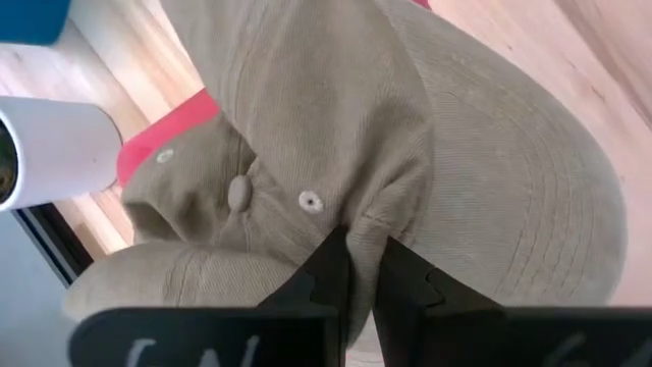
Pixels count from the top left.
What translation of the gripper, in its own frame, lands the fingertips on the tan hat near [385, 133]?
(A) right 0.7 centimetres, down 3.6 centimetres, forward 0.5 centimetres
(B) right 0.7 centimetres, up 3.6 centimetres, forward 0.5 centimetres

B

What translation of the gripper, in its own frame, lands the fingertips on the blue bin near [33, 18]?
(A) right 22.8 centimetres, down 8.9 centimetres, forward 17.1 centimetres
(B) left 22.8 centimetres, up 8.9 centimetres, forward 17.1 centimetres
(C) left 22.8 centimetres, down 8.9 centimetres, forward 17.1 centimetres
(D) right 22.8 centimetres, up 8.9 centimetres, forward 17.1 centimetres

B

